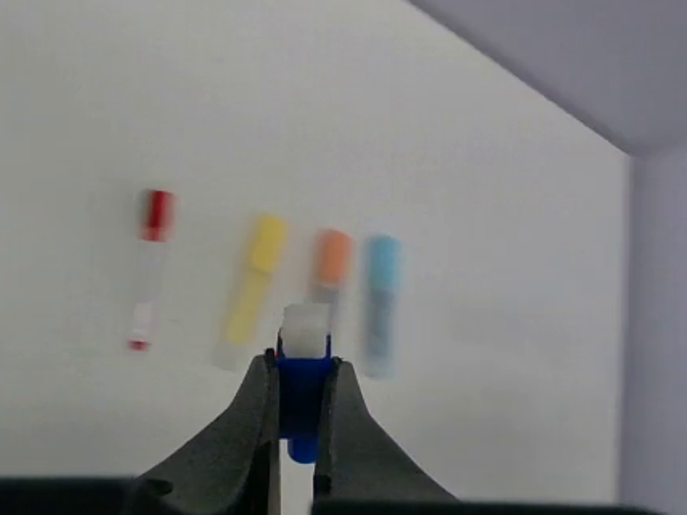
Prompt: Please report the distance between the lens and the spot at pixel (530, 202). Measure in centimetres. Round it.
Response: 68 cm

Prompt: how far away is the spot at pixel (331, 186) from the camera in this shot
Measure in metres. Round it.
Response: 0.51 m

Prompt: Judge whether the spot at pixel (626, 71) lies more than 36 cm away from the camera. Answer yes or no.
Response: yes

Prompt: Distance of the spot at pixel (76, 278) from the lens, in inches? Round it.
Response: 15 in

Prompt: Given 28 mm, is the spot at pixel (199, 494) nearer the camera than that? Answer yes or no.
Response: no

